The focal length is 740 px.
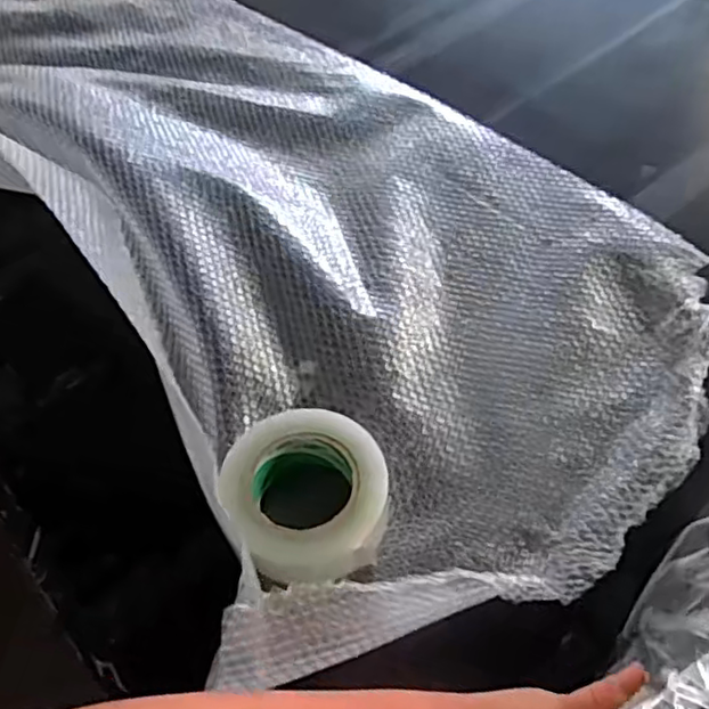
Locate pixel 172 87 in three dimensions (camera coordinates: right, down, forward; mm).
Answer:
(-202, -293, 832)

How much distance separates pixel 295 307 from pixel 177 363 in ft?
0.379

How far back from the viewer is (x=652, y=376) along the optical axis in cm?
63.1

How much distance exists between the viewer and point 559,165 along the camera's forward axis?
0.779 metres

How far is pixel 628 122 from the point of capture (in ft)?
2.758

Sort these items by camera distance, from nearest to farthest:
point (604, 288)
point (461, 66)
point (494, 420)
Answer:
point (494, 420) → point (604, 288) → point (461, 66)

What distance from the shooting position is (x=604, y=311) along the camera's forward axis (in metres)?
0.677

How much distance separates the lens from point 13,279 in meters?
0.695

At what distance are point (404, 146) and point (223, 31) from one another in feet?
0.995

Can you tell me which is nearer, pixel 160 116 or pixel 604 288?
pixel 604 288

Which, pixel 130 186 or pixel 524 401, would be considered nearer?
pixel 524 401

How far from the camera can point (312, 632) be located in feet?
1.435

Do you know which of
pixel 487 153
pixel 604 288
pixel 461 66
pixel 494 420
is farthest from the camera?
pixel 461 66

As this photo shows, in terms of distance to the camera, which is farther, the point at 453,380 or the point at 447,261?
the point at 447,261

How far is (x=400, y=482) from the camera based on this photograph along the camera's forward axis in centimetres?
58.9

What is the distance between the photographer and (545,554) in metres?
0.544

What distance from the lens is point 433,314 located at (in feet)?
2.207

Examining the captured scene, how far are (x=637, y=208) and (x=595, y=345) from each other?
186 mm

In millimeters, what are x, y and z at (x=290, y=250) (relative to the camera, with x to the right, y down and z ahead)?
(-59, -93, 679)

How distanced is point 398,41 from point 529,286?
0.401 metres

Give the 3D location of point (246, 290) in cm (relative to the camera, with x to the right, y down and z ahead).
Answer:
(-9.6, -5.6, 66.0)

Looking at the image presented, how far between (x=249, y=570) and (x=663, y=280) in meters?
0.456

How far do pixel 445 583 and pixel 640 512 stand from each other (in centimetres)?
17.9
